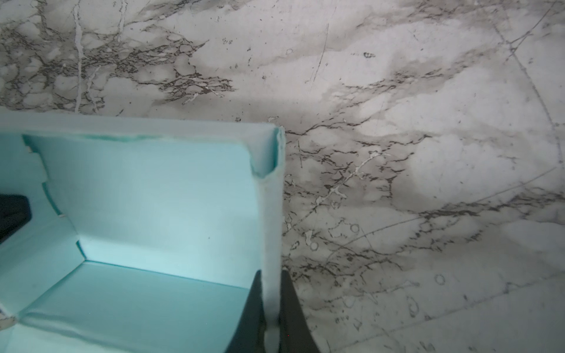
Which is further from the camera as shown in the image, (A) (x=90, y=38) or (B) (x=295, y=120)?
(A) (x=90, y=38)

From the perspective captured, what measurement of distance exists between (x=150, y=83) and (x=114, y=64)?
49mm

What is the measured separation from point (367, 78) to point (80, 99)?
255 millimetres

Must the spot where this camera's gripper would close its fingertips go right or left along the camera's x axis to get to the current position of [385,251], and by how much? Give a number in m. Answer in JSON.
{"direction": "right", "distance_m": 0.072}

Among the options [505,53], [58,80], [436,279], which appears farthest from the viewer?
[58,80]

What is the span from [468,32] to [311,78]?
4.89 inches

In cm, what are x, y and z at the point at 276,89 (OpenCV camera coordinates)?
(0.2, -6.1, 16.1)

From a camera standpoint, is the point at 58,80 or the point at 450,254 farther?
the point at 58,80

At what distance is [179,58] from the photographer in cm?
18.1

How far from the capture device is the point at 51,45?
0.207 m

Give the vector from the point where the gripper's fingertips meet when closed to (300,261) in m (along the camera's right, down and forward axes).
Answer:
(0.018, 0.006, 0.035)

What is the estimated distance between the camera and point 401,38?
15.8 centimetres

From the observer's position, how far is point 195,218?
0.120 m

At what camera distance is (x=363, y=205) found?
13.2cm

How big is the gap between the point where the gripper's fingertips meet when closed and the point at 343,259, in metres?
0.056

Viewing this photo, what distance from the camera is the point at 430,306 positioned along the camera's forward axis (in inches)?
4.53

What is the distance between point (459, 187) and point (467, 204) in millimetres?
11

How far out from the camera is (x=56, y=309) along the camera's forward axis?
120 mm

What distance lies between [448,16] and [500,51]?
0.044 m

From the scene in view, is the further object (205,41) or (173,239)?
(205,41)

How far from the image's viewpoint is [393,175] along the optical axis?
0.442 ft

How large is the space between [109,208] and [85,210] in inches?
0.71

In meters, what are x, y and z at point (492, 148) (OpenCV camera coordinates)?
(0.145, -0.013, 0.131)

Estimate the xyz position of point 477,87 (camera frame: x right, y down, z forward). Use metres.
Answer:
(0.146, -0.055, 0.142)

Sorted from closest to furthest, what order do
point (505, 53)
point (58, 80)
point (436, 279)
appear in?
point (436, 279)
point (505, 53)
point (58, 80)

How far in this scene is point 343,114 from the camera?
0.149 metres

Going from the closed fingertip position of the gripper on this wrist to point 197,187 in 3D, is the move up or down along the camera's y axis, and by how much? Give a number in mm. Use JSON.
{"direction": "up", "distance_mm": 41}
